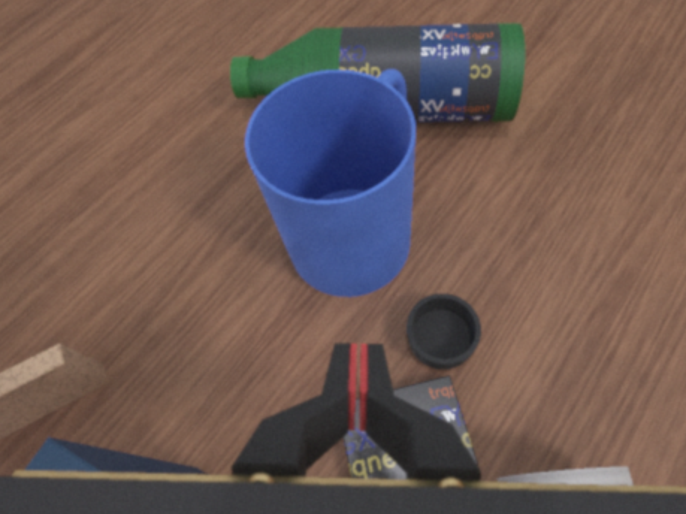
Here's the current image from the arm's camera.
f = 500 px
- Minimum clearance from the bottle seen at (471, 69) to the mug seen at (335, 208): 16 mm
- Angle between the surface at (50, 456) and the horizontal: 0°
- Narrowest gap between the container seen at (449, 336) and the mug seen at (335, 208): 27 mm
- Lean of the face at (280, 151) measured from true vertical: 0°
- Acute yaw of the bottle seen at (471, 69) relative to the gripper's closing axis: 2°
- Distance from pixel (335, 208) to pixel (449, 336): 123 mm
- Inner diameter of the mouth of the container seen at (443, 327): 37 mm
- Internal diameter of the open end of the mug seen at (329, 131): 79 mm
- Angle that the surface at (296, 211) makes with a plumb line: 0°
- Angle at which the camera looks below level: 63°
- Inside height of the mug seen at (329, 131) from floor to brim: 108 mm
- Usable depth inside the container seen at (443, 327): 17 mm
